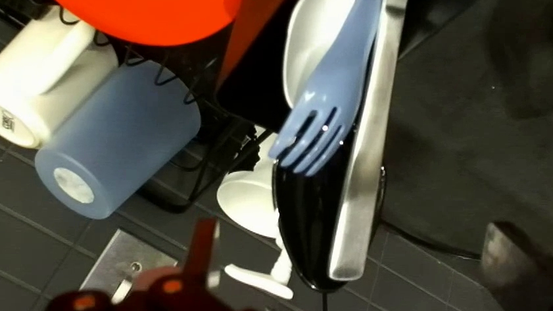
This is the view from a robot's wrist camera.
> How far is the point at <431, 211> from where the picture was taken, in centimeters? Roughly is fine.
The point at <431, 211> is at a depth of 52 centimeters.
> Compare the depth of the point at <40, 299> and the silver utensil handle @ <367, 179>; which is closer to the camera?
Out of the point at <40, 299> and the silver utensil handle @ <367, 179>, closest to the camera is the silver utensil handle @ <367, 179>.
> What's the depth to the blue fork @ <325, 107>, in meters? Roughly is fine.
In camera coordinates, the blue fork @ <325, 107> has a depth of 0.19 meters.
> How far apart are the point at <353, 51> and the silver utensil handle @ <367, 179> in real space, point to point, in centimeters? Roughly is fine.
The direct distance between the point at <353, 51> and the silver utensil handle @ <367, 179> works out to 5 centimeters.
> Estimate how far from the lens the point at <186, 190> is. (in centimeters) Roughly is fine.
The point at <186, 190> sits 48 centimeters from the camera.
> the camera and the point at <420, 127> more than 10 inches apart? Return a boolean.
true
